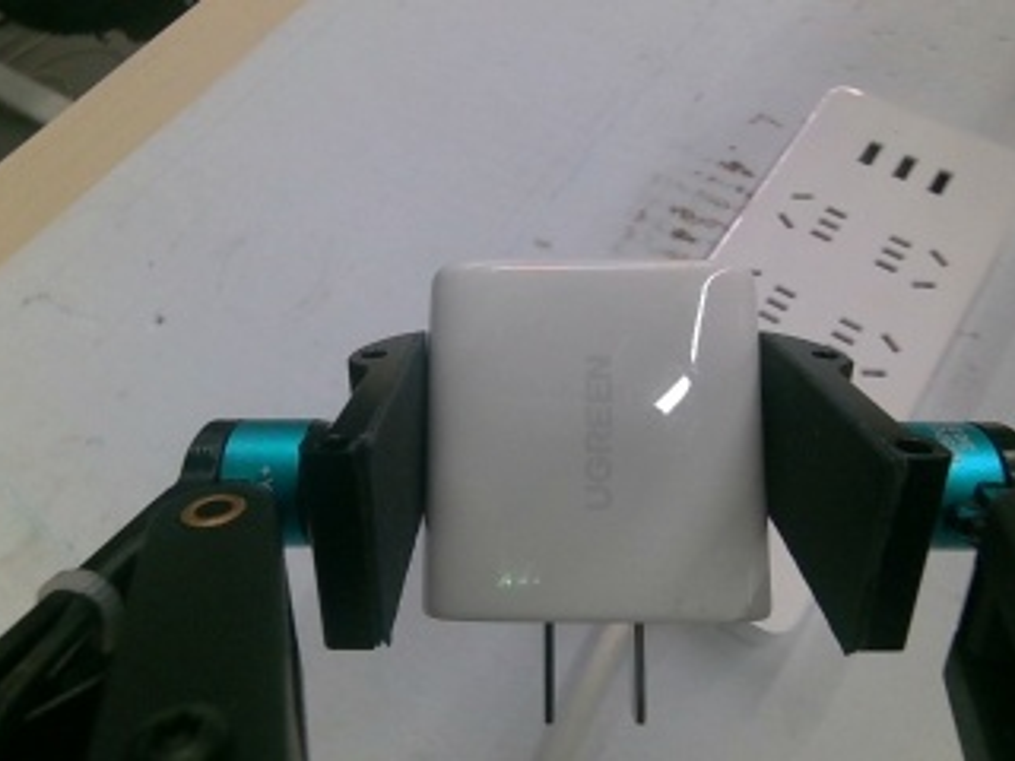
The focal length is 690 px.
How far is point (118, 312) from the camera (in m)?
0.308
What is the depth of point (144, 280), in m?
0.314
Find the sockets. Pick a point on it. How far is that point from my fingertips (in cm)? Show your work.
Where the fingertips would meet: at (588, 426), depth: about 11.4 cm
Sockets: at (873, 252), depth: about 25.1 cm
Ahead = object depth - fingertip depth = 25.1 - 11.4 = 13.7 cm
Right of the fingertips: about 11.6 cm
Down from the fingertips: about -5.5 cm
Total distance = sqrt(ahead^2 + right^2 + down^2) = sqrt(13.7^2 + 11.6^2 + (-5.5)^2) = 18.8 cm
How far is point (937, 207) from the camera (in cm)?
25.7
